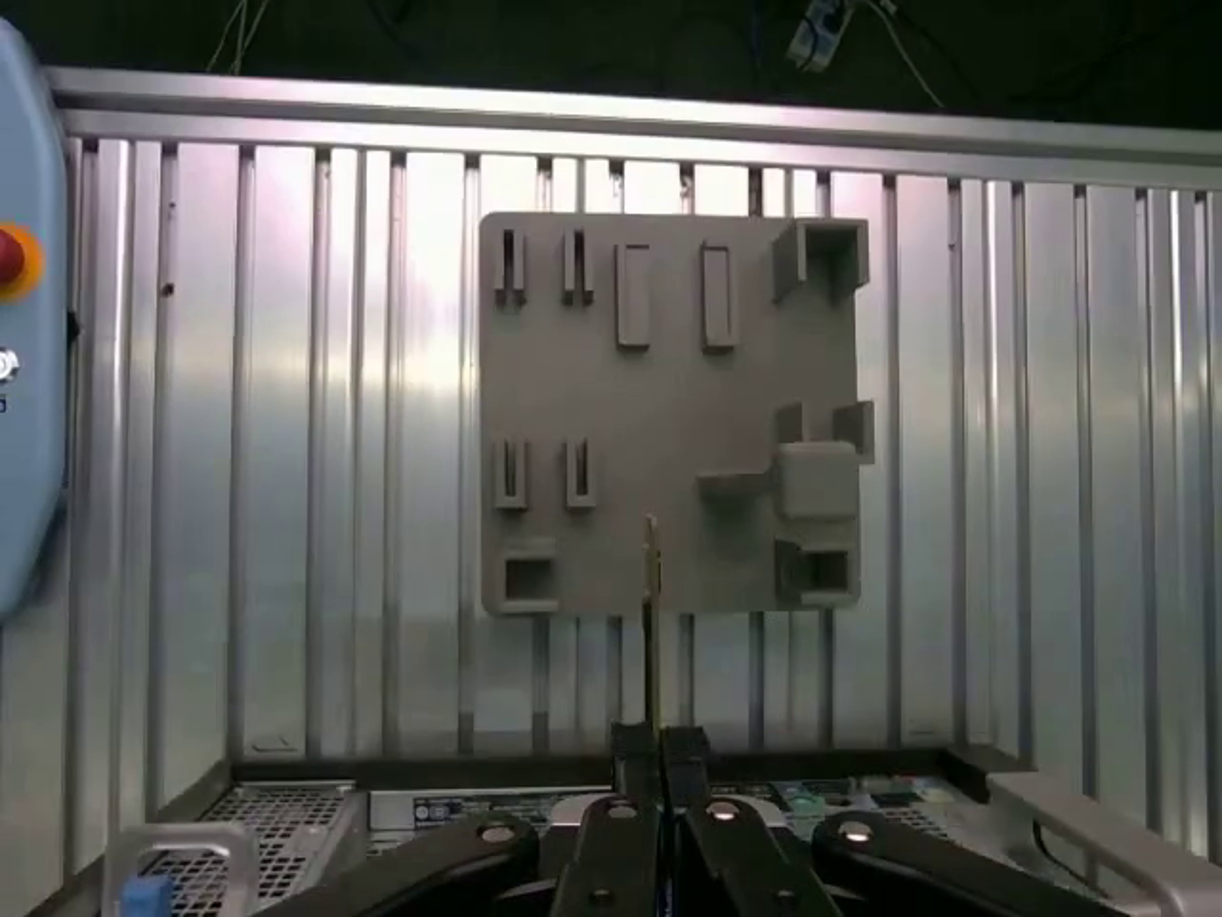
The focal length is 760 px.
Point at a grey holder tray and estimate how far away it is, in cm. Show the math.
Location: (669, 358)
Endpoints: (675, 216), (675, 610)
Span in the image = 610 - 216 = 394 px
Real span ≈ 21.5 cm
Depth = focal length * real span / span in the image = 760 * 21.5 / 394 = 41.5 cm
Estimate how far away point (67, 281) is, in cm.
37.0
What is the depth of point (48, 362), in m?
0.359
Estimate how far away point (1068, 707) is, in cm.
43.2
